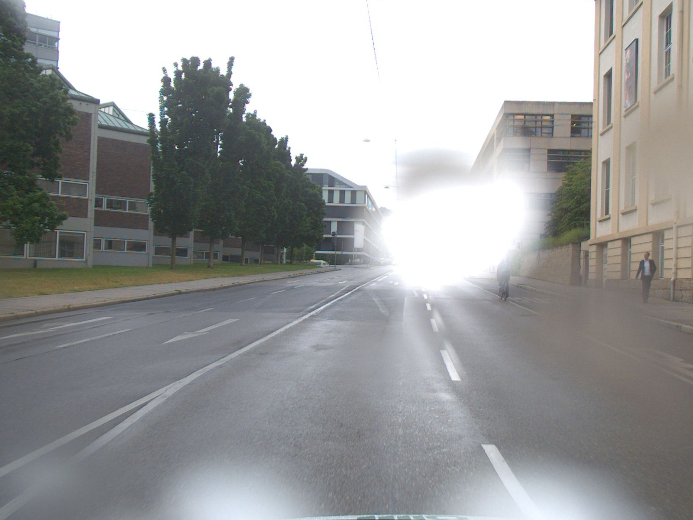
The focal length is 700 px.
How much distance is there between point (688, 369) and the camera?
1031cm

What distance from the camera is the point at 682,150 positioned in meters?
27.0

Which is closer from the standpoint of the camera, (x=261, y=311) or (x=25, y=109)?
(x=261, y=311)

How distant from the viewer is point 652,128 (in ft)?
102

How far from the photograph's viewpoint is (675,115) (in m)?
28.1

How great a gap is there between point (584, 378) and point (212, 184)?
4980cm

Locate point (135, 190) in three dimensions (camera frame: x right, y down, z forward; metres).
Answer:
(-15.70, -4.92, 52.79)

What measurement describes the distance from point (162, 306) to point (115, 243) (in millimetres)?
34902

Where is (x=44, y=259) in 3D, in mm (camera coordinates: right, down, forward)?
(-17670, -42, 41736)

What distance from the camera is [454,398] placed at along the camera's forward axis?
7.74 meters

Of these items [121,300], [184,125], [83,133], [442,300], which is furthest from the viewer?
[184,125]

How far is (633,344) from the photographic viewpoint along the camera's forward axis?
13.5m

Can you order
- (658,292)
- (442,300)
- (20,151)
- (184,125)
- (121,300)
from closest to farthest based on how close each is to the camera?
(121,300), (442,300), (658,292), (20,151), (184,125)

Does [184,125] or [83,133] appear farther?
[184,125]

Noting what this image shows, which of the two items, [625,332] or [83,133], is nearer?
[625,332]

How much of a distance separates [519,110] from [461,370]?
6921cm

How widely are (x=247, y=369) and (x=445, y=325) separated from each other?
23.8ft

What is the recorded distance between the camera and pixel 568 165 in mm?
61868

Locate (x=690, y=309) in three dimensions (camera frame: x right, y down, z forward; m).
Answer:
(10.70, 1.48, 21.35)

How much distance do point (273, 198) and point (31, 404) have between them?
61.3m

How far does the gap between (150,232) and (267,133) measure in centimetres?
1916

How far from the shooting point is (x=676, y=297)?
2677 centimetres

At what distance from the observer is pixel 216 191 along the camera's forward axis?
5673cm
